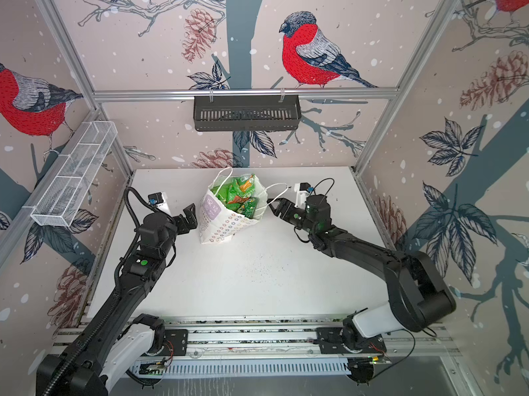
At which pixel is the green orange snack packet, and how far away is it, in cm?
(243, 187), 88.3 cm
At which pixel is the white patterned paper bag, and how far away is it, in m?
(229, 203), 0.875 m
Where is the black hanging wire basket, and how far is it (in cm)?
(227, 113), 107.6 cm
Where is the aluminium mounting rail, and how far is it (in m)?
(65, 340), 0.771 m
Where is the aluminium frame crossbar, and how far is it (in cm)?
(101, 94), 93.5 cm
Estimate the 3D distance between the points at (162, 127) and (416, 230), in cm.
108.9
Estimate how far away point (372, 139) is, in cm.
110.8
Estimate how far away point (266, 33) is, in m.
0.815
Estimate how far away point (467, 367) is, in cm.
70.9
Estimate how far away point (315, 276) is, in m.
0.885
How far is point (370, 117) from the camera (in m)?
1.053
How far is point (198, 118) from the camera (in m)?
0.942
